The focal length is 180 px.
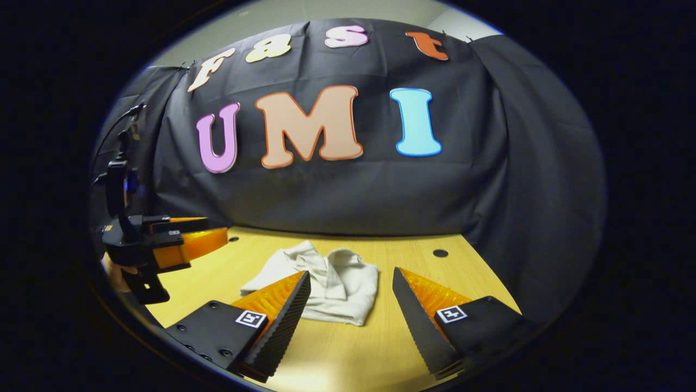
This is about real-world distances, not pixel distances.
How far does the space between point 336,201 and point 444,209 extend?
0.416 meters

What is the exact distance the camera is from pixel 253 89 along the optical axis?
1.728 feet

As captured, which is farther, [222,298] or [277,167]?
[277,167]

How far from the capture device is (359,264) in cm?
43.9

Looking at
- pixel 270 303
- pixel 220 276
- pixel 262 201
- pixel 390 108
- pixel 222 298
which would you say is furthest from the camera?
pixel 262 201

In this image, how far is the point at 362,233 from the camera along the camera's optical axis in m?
0.683

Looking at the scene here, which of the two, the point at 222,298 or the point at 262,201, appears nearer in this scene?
the point at 222,298

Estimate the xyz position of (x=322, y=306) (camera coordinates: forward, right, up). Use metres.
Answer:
(0.294, -0.054, -0.247)

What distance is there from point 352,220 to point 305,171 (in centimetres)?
27.7

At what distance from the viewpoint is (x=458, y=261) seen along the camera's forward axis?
443mm

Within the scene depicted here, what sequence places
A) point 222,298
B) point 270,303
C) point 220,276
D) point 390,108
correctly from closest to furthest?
point 270,303 → point 222,298 → point 220,276 → point 390,108

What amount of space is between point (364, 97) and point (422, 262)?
0.671 meters

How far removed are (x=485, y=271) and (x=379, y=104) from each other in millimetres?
724

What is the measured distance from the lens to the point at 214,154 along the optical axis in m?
0.608

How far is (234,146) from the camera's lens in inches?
23.41

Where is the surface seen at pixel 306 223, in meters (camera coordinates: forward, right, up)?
(0.692, -0.172, -0.108)

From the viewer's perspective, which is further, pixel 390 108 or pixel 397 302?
pixel 390 108

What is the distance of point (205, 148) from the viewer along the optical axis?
58.1cm

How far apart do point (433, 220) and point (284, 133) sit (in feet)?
2.236

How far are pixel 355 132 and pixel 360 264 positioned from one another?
485mm

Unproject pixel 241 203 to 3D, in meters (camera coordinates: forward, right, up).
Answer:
(0.688, -0.493, -0.016)

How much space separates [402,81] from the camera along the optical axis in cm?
51.0

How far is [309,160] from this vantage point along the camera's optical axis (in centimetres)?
60.3
